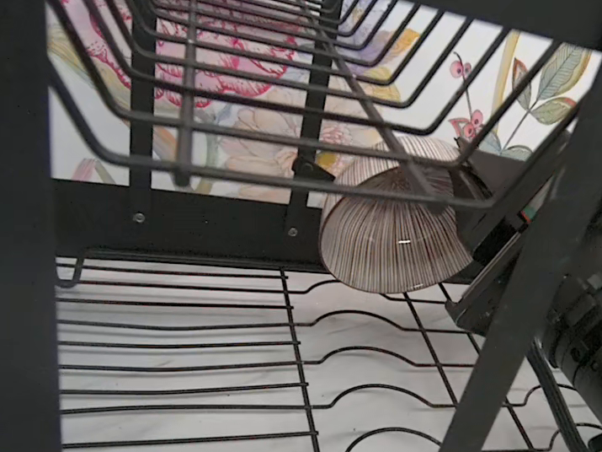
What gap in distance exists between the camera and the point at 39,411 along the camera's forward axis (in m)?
0.118

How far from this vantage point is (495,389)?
130 mm

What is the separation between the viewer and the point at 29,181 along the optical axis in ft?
0.329

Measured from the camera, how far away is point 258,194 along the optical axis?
50.6cm

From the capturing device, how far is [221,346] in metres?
0.359

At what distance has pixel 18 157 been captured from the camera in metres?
0.099
